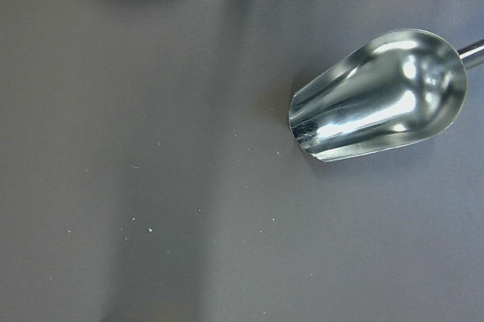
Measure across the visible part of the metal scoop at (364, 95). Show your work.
Real size ≈ 15.1 cm
Endpoints: (289, 112), (465, 74)
Apparent size = √((465 − 289)² + (112 − 74)²) = 180 px
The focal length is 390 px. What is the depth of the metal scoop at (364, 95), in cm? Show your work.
Depth = focal length × real size ÷ apparent size = 390 × 15.1 ÷ 180 = 32.7 cm
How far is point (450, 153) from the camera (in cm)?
36.2
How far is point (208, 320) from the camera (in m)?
0.367
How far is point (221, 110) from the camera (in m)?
0.376
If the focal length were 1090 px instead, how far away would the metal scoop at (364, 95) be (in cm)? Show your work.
Depth = focal length × real size ÷ apparent size = 1090 × 15.1 ÷ 180 = 91.4 cm
